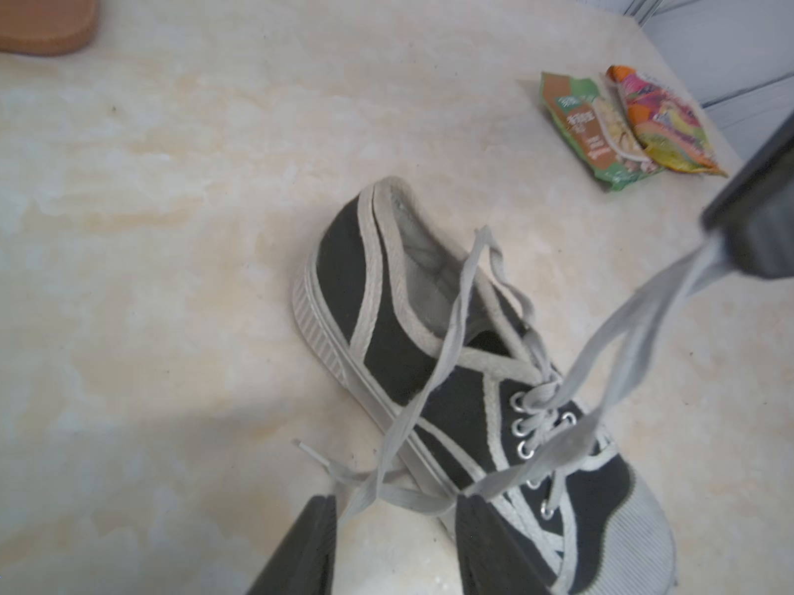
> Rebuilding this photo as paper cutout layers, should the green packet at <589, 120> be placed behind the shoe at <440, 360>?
yes
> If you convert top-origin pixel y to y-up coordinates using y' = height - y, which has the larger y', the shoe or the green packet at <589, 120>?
the green packet
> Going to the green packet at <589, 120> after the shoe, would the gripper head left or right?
right
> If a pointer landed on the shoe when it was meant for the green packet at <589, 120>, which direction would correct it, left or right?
right
